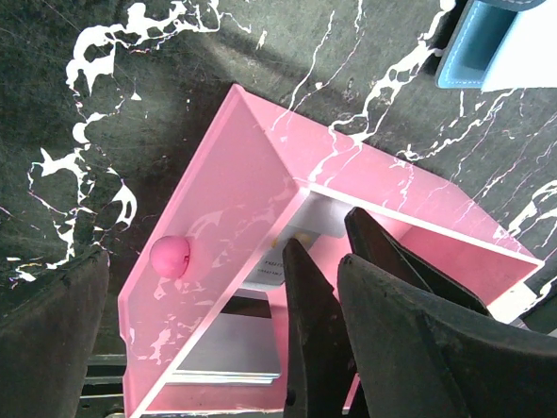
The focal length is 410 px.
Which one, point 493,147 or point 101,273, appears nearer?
point 101,273

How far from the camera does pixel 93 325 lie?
0.128 meters

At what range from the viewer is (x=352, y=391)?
212 millimetres

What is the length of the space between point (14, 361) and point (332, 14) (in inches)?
6.47

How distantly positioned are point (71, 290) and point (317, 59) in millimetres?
137

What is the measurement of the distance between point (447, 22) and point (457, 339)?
16.6cm

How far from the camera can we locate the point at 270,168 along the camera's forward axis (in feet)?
0.463

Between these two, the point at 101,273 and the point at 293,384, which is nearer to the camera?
the point at 101,273

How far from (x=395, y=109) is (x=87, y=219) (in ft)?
0.544

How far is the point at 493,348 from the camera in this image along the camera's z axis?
6.8 centimetres

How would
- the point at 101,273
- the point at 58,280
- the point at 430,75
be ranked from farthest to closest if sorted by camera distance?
the point at 430,75, the point at 101,273, the point at 58,280

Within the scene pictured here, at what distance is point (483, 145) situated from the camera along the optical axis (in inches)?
10.31

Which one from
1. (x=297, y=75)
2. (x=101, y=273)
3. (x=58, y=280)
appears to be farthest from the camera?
(x=297, y=75)

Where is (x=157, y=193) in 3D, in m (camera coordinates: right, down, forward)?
(-0.060, -0.008, 0.198)

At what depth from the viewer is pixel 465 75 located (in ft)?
0.683

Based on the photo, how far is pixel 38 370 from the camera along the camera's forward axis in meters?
0.089

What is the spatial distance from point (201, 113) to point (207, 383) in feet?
0.473

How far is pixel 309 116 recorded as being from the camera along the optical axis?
0.659 feet

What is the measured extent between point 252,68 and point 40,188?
4.27 inches

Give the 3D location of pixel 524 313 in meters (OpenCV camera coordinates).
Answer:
(0.269, 0.116, 0.482)

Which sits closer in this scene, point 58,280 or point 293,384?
point 58,280

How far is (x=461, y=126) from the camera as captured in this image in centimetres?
24.5

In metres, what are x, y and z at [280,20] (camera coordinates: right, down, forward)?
(0.000, -0.076, 0.164)
